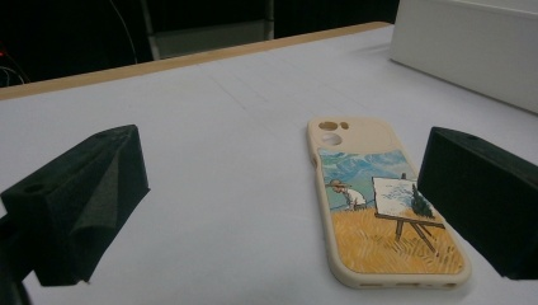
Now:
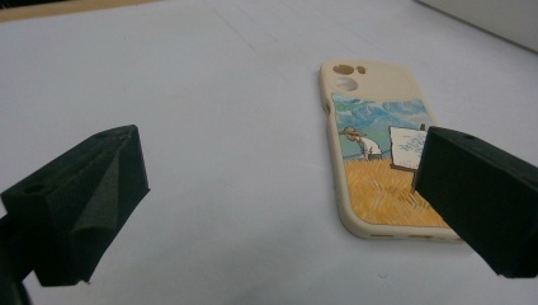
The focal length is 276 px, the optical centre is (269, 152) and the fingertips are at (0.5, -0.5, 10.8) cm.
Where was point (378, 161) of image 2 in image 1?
[363, 211]
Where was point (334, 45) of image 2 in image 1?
[319, 103]
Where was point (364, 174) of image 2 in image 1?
[351, 224]
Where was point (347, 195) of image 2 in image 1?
[335, 245]
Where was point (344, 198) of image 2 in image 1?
[332, 249]
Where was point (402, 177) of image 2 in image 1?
[387, 225]
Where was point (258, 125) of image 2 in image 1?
[250, 180]
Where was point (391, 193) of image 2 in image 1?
[377, 242]
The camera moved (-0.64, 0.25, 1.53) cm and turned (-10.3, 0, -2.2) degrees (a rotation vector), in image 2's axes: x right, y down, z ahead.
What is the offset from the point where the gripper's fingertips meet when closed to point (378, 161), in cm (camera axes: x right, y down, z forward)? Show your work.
In image 1: (363, 211)
Lens distortion: small
Without the rotation = (363, 211) rotated by (10.3, 0, 2.2) degrees = (360, 164)
Parallax in x = 360 - 378 = -18 px
Pixels from centre = 360 - 269 = 91 px
Depth = (focal length * move right - pixels from centre * move ahead) / parallax = (276 * (-0.64) - 91 * 1.53) / (-18) = (-176.64 - 139.23) / (-18) = -315.87 / (-18) = 17.5 cm
Right of the camera = (x - centre x) * depth / focal length = (378 - 269) * 17.5 / 276 = 6.9 cm
Down from the camera = (y - centre y) * depth / focal length = (161 - 152) * 17.5 / 276 = 0.6 cm
Offset = (right, down, depth) - fingertips = (6.9, 0.6, 17.5) - (0.5, -0.5, 10.8) = (6.4, 1.1, 6.7) cm
Between the fingers? no
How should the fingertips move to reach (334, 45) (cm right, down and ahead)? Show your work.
In image 1: (319, 103)
Lens distortion: small, but the parallax is too slight for a reliable depth
Depth ≈ 29.5 cm
Right of the camera ≈ 7.0 cm
Down from the camera ≈ -11.6 cm
Offset = (right, down, depth) - fingertips = (7.0, -11.6, 29.5) - (0.5, -0.5, 10.8) = (6.5, -11.1, 18.7) cm
Between the fingers? no
